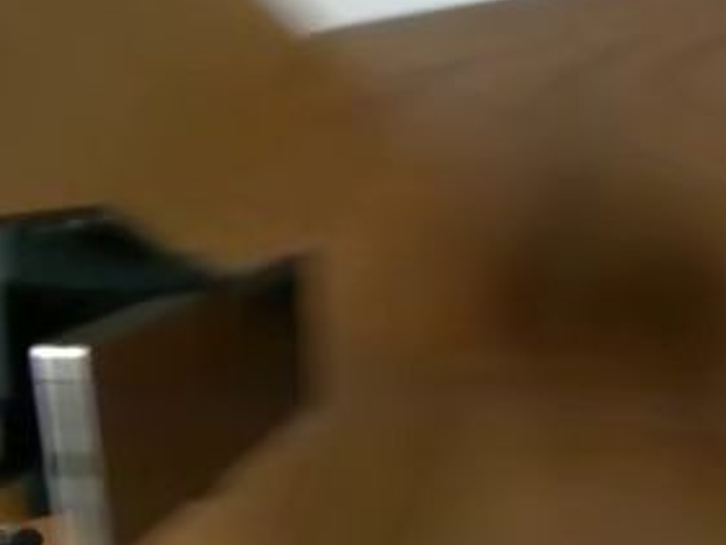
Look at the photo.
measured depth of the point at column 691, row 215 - 19 inches
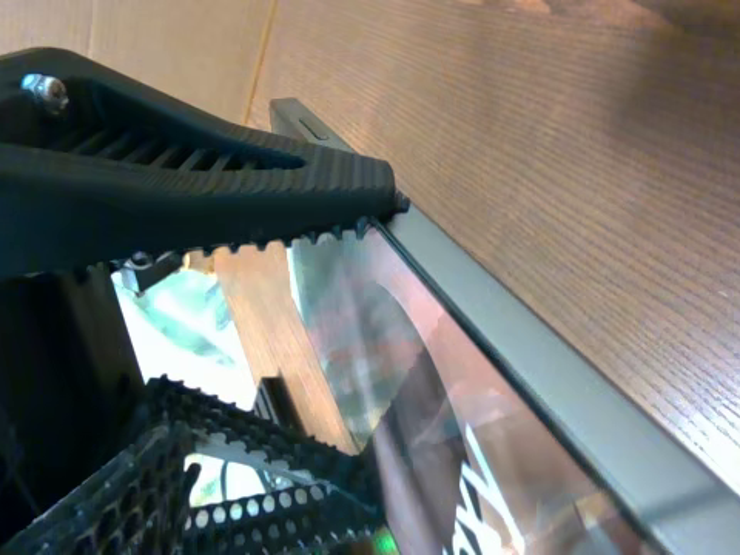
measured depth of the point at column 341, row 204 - 3 inches
